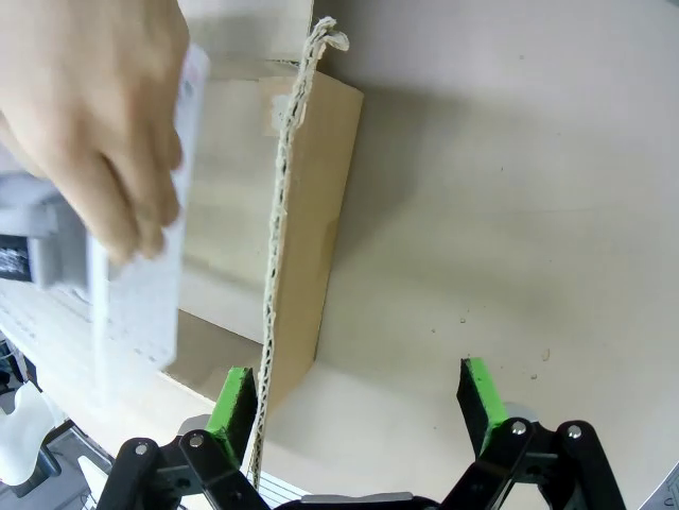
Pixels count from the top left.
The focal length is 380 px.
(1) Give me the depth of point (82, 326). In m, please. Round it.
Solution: Roughly 0.33 m.
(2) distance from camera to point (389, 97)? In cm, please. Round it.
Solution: Maybe 27 cm.
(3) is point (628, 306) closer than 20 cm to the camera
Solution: no
